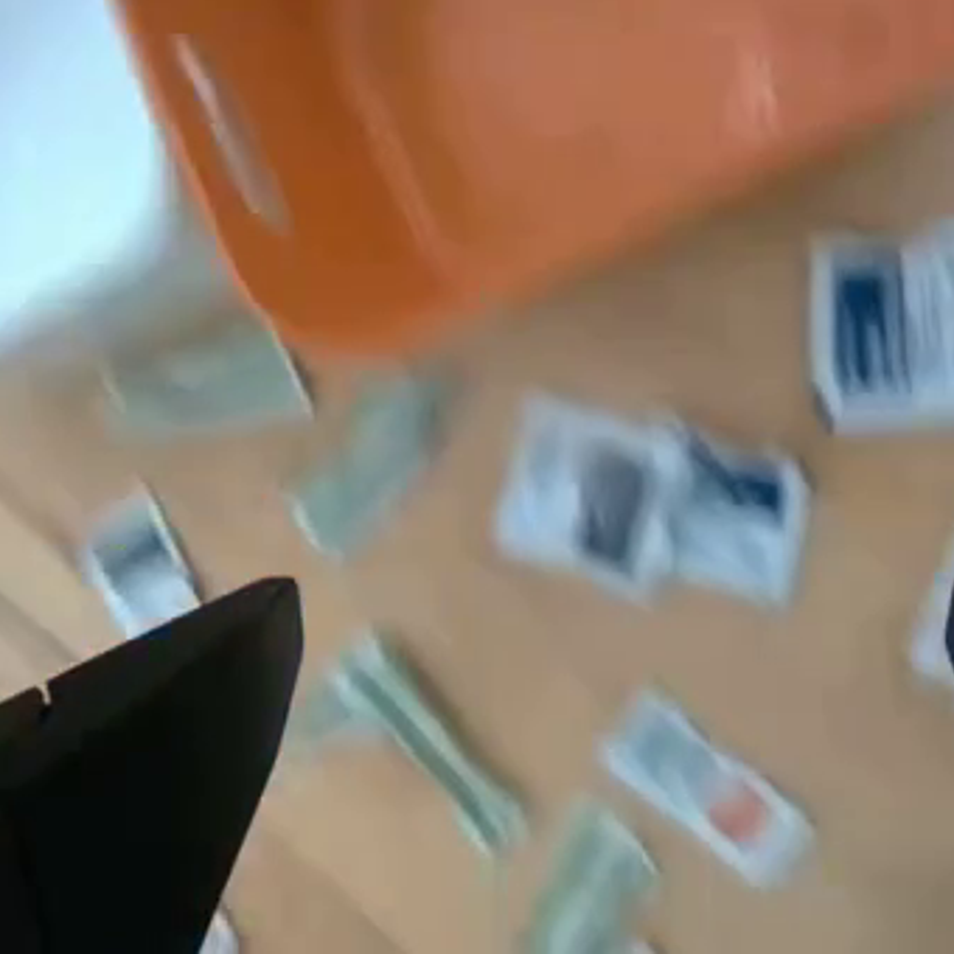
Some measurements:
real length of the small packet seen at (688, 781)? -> 2.6 inches
